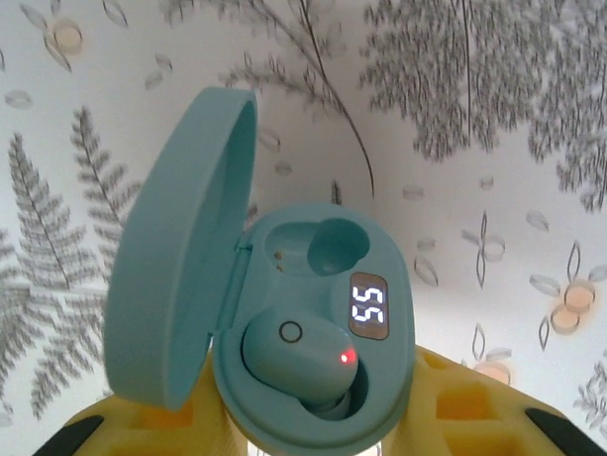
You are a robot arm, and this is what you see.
What's farther from the viewpoint: the point at (x=303, y=257) or the hinged lid at pixel (x=178, y=257)? Use a full sentence. Of the pair the point at (x=303, y=257) and the hinged lid at pixel (x=178, y=257), the one farther out is the point at (x=303, y=257).
Find the difference in distance from the camera, the point at (x=581, y=161) versus the point at (x=359, y=322). [centimeters] Use a full sentence. The range offset of the point at (x=581, y=161) beyond the point at (x=359, y=322) is 3.4 cm.
what is distance of the open teal oval charging case at pixel (x=396, y=386) to the camera
[centimeters] Use a full sentence. From where the picture was taken, the open teal oval charging case at pixel (x=396, y=386) is about 6.9 cm away.
What's the distance between the open teal oval charging case at pixel (x=396, y=386) and the point at (x=359, y=322)? [centimeters] Use a full sentence. The actual distance between the open teal oval charging case at pixel (x=396, y=386) and the point at (x=359, y=322) is close to 1.3 cm.
Has the point at (x=199, y=51) got more than 5 cm of space between it and the camera? True or false? True
Report the depth value at the point at (x=470, y=317). [centimeters] Use a full sentence. The distance from the camera to the point at (x=470, y=317) is 11.6 cm.
Please give distance of the hinged lid at pixel (x=178, y=257) from the point at (x=470, y=317). [centimeters] Use a full sentence. As the crow flies, the hinged lid at pixel (x=178, y=257) to the point at (x=470, y=317) is 9.6 cm.
distance the point at (x=381, y=63) and the point at (x=508, y=272)
[centimeters] Use a full sentence. The segment joining the point at (x=381, y=63) and the point at (x=508, y=272) has a length of 7.1 cm.
